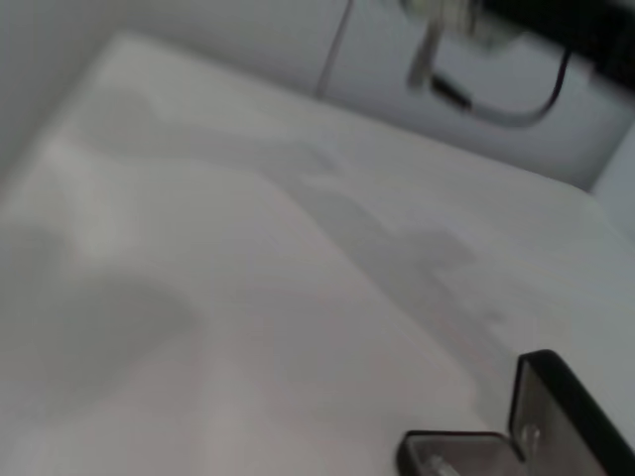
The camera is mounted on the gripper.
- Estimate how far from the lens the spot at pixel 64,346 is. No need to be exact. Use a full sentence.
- Seen from the camera, the spot at pixel 64,346 lies at a depth of 12 inches.
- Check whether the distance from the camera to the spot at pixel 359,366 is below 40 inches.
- yes
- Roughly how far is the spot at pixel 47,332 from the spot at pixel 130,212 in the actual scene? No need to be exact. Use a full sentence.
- The real-world distance between the spot at pixel 47,332 and the spot at pixel 130,212 is approximately 5 inches.
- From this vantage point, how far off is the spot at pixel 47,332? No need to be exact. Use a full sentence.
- Seen from the camera, the spot at pixel 47,332 lies at a depth of 12 inches.
